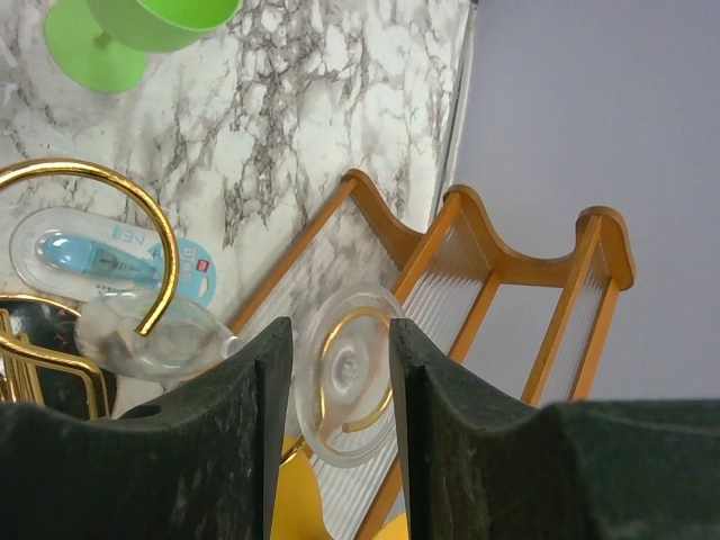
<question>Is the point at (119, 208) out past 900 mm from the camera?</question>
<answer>nope</answer>
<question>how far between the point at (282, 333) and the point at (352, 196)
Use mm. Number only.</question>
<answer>466</answer>
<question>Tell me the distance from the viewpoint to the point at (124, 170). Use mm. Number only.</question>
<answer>386</answer>
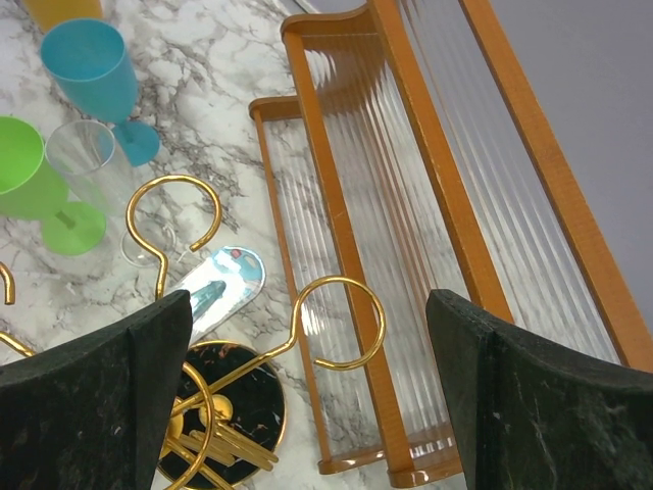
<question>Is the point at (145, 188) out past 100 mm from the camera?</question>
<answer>yep</answer>
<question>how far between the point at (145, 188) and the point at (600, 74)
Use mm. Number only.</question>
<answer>480</answer>
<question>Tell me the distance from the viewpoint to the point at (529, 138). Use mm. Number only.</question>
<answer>294</answer>
